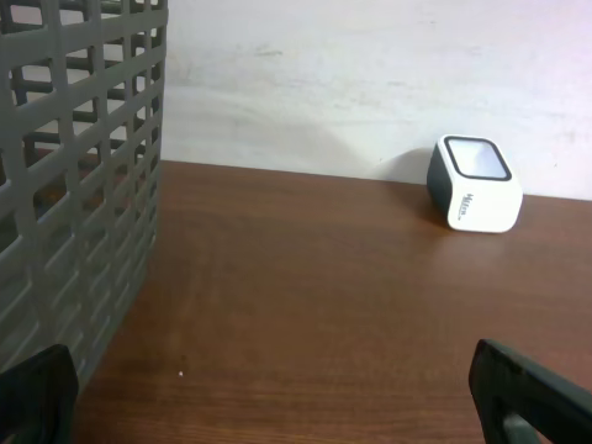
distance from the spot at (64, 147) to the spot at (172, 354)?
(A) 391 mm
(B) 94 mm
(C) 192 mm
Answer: C
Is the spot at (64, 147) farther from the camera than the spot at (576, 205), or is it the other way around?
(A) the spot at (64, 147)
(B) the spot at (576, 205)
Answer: B
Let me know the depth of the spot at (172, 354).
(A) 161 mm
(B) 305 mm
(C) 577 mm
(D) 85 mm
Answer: B
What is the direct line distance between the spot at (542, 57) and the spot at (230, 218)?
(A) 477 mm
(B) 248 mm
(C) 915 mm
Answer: A
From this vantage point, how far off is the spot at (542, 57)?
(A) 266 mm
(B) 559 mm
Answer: B
